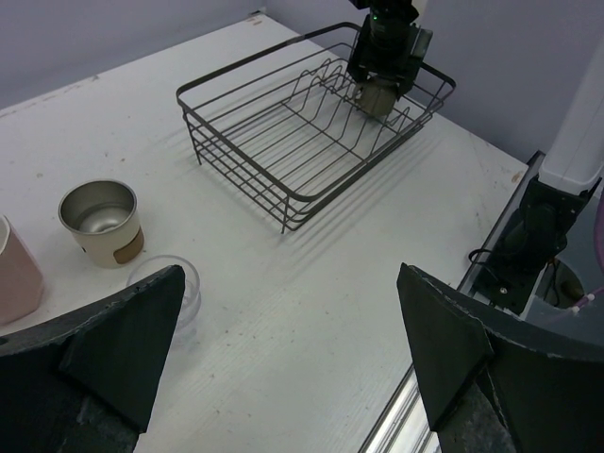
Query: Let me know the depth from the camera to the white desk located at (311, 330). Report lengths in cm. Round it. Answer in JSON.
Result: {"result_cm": 44}
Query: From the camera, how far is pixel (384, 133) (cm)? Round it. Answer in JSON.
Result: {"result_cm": 69}
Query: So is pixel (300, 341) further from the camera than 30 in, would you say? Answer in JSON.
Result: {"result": false}
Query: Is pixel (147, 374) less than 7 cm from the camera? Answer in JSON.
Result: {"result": false}
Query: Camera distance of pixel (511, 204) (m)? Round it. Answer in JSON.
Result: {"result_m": 0.64}
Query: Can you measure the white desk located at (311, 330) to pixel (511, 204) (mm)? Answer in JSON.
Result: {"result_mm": 435}
